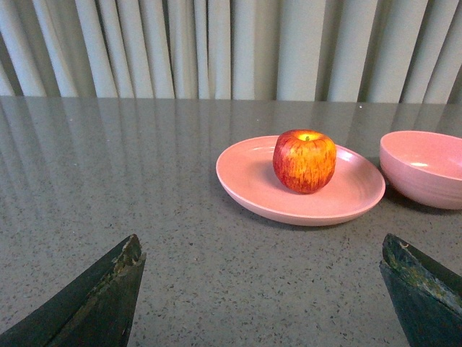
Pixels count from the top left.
<question>Hooking the apple and towing it leftward across the picture would take it which way, away from the centre or toward the centre?</question>
<answer>toward the centre</answer>
<question>Suppose a hand presses on the camera-view right side of the apple and shoves it sideways; will the apple go toward the gripper or away from the gripper?</question>
<answer>toward the gripper</answer>
